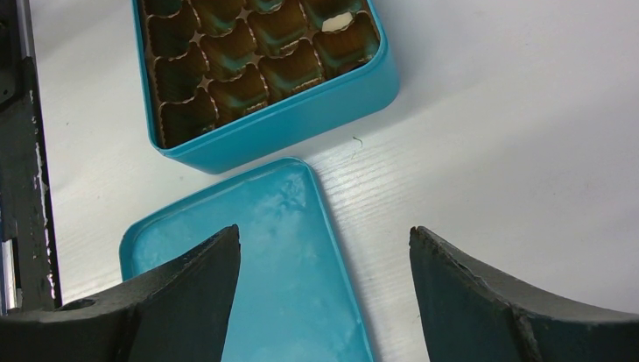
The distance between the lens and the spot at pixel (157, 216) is 12.9 in.
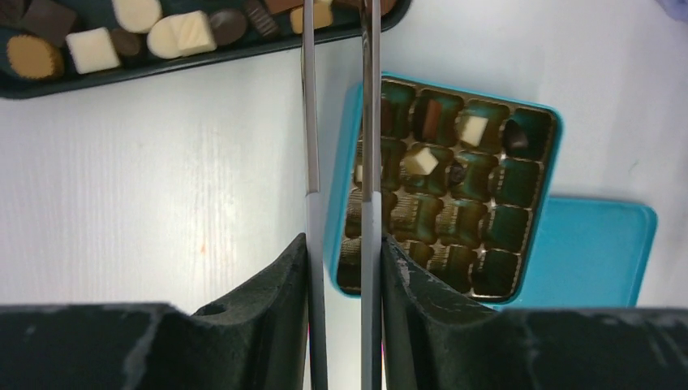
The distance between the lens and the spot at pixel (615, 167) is 15.1 in.
